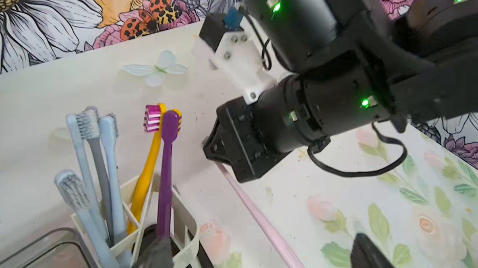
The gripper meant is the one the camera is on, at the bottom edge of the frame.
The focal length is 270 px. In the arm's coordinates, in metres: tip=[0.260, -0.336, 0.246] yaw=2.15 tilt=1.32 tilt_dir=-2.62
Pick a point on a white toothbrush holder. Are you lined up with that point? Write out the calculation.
White toothbrush holder: pixel (185, 233)
Going straight down, the gripper lands: below the picture
Offset right in the picture ≈ -0.041 m
Offset up in the picture ≈ 0.076 m
Picture right, in the arm's axes = (cos(yaw), sin(yaw)) = (cos(2.15), sin(2.15)) = (-0.547, 0.837)
Picture up, in the arm's axes = (-sin(yaw), cos(yaw)) = (-0.837, -0.547)
Move = offset right × picture right + offset up × picture up = -0.041 × (-0.547, 0.837) + 0.076 × (-0.837, -0.547) = (-0.041, -0.076) m
Goal = tip + move = (0.260, -0.336) + (-0.041, -0.076) = (0.219, -0.412) m
Length of the move = √((-0.041)² + (-0.076)²) = 0.086 m
Lined up (within 0.02 m)? 0.086 ≥ 0.02, so no
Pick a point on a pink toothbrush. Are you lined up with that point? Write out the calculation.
Pink toothbrush: pixel (262, 220)
Going straight down, the gripper lands: below the picture
Offset right in the picture ≈ 0.047 m
Offset up in the picture ≈ 0.127 m
Picture right, in the arm's axes = (cos(yaw), sin(yaw)) = (cos(2.15), sin(2.15)) = (-0.547, 0.837)
Picture up, in the arm's axes = (-sin(yaw), cos(yaw)) = (-0.837, -0.547)
Move = offset right × picture right + offset up × picture up = 0.047 × (-0.547, 0.837) + 0.127 × (-0.837, -0.547) = (-0.132, -0.030) m
Goal = tip + move = (0.260, -0.336) + (-0.132, -0.030) = (0.128, -0.366) m
Length of the move = √((-0.132)² + (-0.030)²) = 0.135 m
Lined up (within 0.02 m)? 0.135 ≥ 0.02, so no
